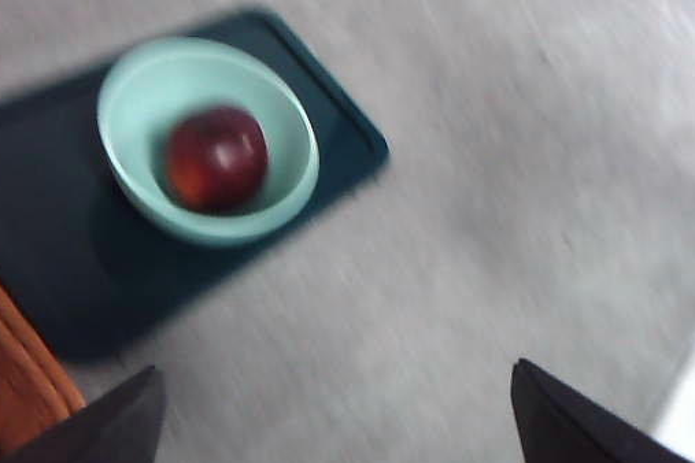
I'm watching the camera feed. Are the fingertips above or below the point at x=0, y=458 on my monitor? above
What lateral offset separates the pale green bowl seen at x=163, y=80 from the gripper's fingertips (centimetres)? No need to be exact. left: 11 cm
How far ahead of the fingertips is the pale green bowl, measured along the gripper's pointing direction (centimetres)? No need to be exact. about 28 cm
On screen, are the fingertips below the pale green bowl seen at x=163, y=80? yes
